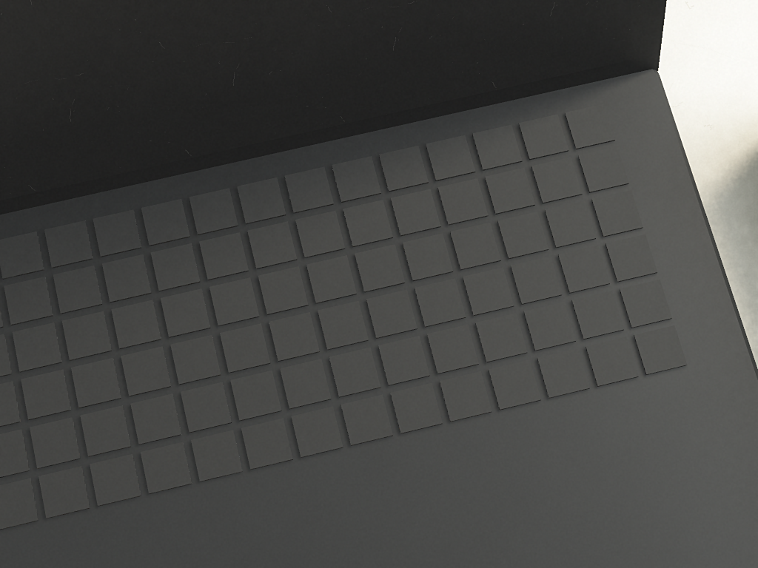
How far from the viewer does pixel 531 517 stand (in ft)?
1.955

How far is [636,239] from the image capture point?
0.630 m

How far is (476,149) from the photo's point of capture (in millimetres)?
643

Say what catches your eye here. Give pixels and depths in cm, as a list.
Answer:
- laptop (360, 292): 62.4 cm

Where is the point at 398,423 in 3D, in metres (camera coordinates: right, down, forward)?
(0.007, 0.052, 0.606)

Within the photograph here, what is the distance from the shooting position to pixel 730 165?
655 mm

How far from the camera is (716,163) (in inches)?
25.78

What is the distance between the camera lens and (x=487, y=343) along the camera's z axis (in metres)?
0.616

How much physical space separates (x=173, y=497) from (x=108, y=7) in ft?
0.585

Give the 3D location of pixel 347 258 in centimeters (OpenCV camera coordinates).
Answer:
(-1.2, -1.0, 62.7)

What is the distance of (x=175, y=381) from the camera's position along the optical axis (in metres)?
0.612

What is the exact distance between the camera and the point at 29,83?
1.900 ft

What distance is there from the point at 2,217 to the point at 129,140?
2.43 inches

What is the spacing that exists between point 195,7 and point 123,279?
0.376ft

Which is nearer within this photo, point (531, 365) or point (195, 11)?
point (195, 11)

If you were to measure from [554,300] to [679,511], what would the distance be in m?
0.092
